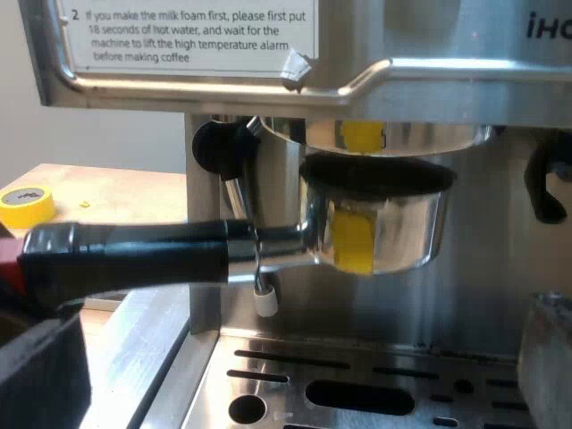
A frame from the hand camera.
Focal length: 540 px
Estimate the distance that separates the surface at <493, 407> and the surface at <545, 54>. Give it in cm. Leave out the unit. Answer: 20.1
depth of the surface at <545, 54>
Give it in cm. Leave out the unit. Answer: 13.9
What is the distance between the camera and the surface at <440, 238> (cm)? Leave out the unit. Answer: 21.5
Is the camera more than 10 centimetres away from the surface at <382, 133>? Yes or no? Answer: Yes.
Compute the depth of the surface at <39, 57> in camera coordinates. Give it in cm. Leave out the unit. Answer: 15.1
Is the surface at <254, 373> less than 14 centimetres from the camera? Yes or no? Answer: No.
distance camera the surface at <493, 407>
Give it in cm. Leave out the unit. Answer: 28.1
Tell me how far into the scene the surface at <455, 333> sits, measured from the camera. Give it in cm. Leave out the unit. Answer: 31.2
